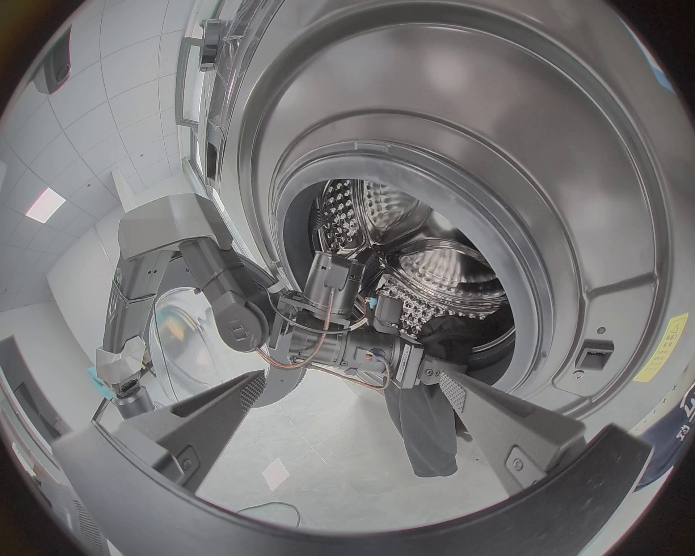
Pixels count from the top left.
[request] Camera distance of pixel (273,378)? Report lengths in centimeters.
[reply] 38.0
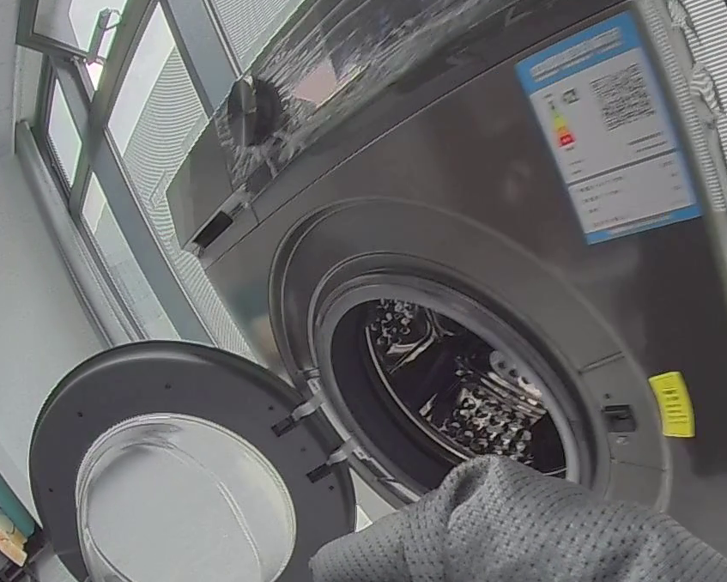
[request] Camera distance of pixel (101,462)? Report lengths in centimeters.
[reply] 53.5
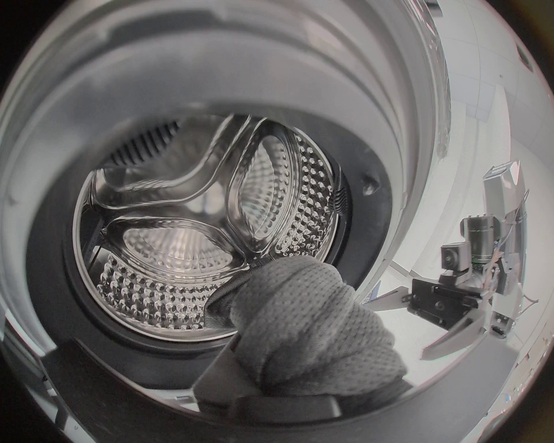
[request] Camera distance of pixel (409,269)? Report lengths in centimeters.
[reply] 142.7
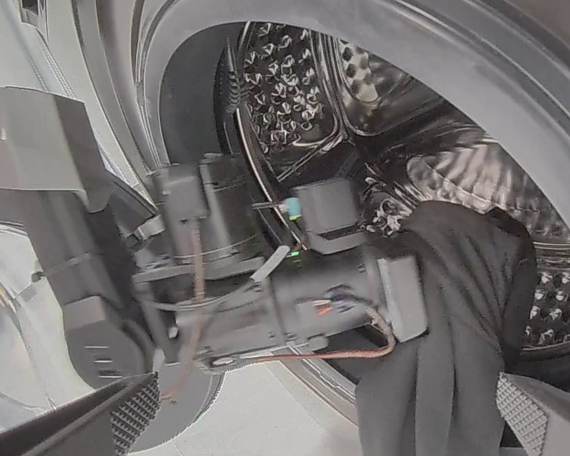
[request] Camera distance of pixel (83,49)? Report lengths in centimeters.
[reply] 25.7
